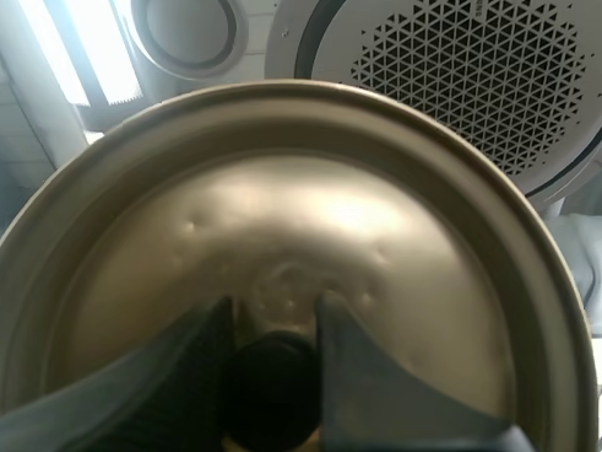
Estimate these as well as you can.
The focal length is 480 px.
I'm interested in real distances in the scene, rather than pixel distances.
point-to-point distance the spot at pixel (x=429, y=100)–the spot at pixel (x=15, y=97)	2148 mm.
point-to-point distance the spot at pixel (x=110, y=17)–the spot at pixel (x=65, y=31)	128 mm.
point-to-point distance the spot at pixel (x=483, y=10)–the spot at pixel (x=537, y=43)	154 mm.
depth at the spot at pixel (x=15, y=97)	2386 mm.
